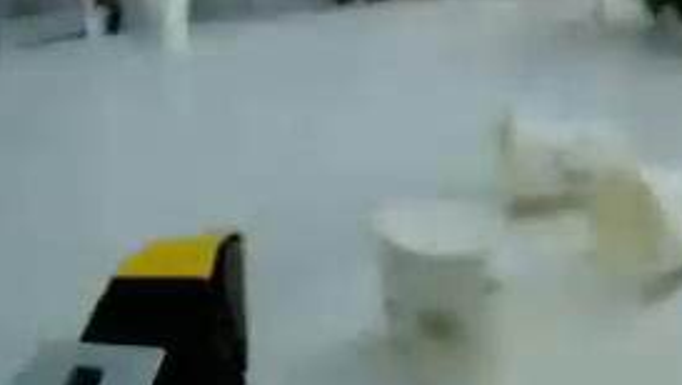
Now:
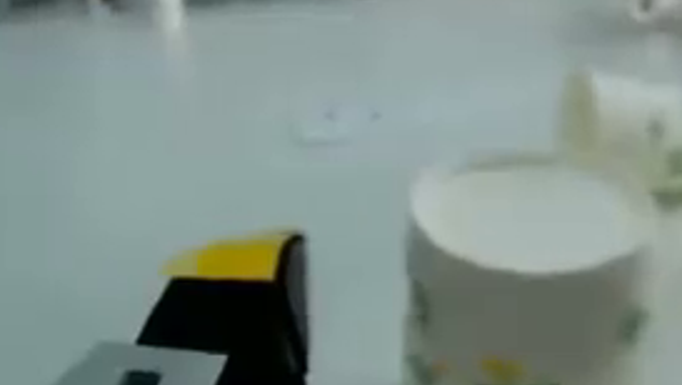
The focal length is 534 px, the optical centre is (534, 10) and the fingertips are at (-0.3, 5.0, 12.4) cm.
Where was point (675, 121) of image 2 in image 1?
[573, 153]
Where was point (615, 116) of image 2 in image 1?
[528, 148]
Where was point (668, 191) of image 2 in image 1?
[572, 200]
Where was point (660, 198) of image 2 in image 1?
[565, 207]
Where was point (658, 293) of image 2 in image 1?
[558, 284]
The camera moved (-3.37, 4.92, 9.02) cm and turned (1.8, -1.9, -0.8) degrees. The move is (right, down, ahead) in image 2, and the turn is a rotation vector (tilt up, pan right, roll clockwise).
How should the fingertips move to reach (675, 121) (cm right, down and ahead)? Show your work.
In image 1: (573, 153)
Lens distortion: small
Without the rotation = (573, 153) rotated by (-1.8, 1.9, 0.8) degrees = (589, 172)
Disparity in x = 589 - 675 = -86 px
Pixels from centre = 589 - 534 = 55 px
Depth = (focal length * move right - pixels from centre * move ahead) / disparity = (534 * (-3.37) - 55 * 9.02) / (-86) = (-1799.58 - 496.1) / (-86) = -2295.68 / (-86) = 26.7 cm
Right of the camera ≈ 7.3 cm
Down from the camera ≈ 5.7 cm
From the fingertips = (right, down, depth) - fingertips = (7.3, 5.7, 26.7) - (-0.3, 5.0, 12.4) = (7.6, 0.7, 14.3) cm
Between the fingers? no
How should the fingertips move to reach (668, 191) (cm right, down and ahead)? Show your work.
In image 1: (572, 200)
Lens distortion: too large to triangulate
Depth ≈ 25.9 cm
Right of the camera ≈ 6.9 cm
Down from the camera ≈ 9.3 cm
From the fingertips = (right, down, depth) - fingertips = (6.9, 9.3, 25.9) - (-0.3, 5.0, 12.4) = (7.2, 4.3, 13.5) cm
Between the fingers? no
